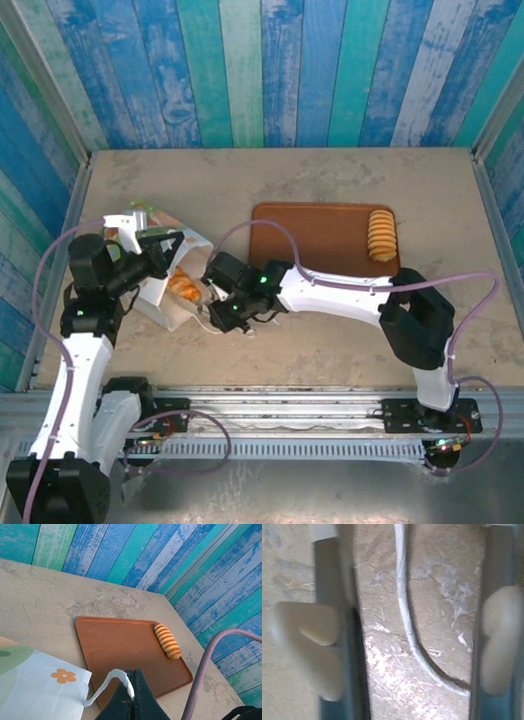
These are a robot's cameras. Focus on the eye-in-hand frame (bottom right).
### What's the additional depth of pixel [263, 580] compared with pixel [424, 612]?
3.0 centimeters.

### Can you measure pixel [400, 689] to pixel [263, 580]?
8.8 centimeters.

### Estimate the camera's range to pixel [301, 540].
18.5 centimeters.

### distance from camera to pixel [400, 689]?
17.2 centimeters.

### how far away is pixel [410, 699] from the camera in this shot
17.0 centimeters.

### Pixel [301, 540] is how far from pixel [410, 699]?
9.0 centimeters.

